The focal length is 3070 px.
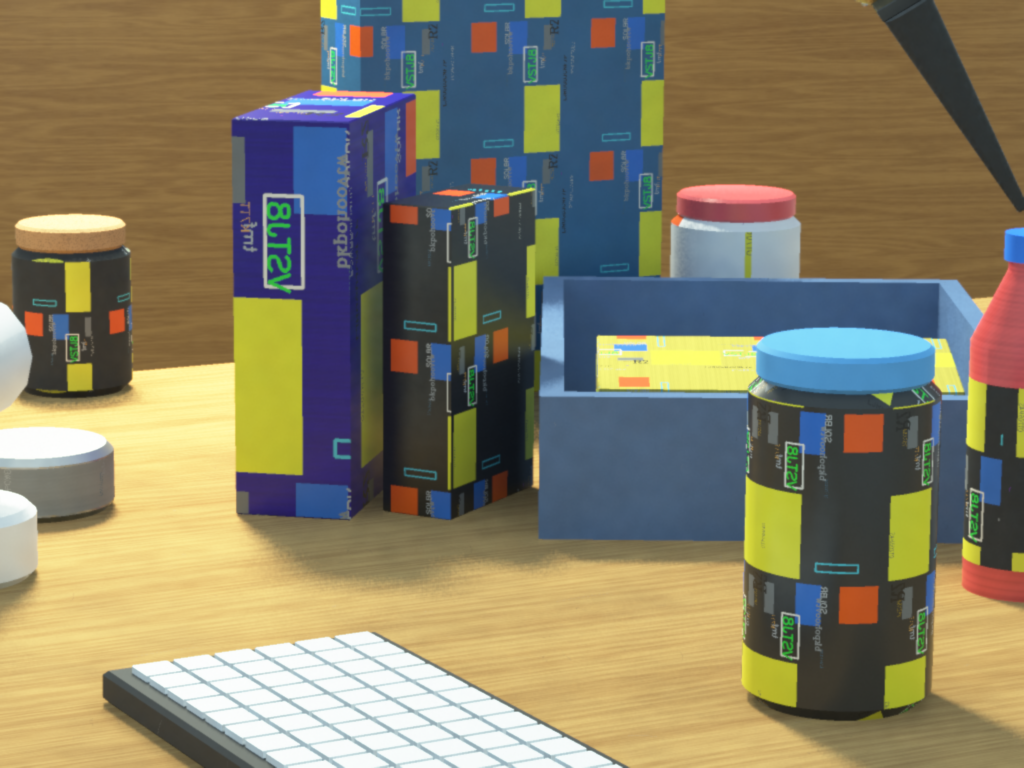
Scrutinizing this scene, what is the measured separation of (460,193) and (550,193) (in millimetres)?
298

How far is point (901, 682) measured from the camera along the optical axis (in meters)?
1.28

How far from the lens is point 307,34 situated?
185.98 inches

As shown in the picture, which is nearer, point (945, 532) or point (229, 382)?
point (945, 532)

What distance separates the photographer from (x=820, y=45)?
488.9 cm

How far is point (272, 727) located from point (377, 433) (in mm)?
467

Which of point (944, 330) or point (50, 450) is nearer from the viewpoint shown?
point (50, 450)

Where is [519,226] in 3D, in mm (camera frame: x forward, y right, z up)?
(1651, 4, 85)

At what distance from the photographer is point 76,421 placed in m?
1.86

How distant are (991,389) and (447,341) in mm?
299

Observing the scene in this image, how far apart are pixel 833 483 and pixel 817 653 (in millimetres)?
73

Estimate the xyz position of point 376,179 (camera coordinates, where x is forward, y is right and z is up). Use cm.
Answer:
(163.5, -7.2, 10.9)

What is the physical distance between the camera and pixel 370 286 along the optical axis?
1.63m

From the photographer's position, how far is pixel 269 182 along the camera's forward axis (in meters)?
1.59

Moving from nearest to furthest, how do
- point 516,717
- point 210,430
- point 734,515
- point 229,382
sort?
point 516,717 < point 734,515 < point 210,430 < point 229,382

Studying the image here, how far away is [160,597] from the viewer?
57.60 inches

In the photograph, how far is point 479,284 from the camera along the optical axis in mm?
1618

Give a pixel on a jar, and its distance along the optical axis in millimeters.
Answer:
(74, 304), 1907 millimeters
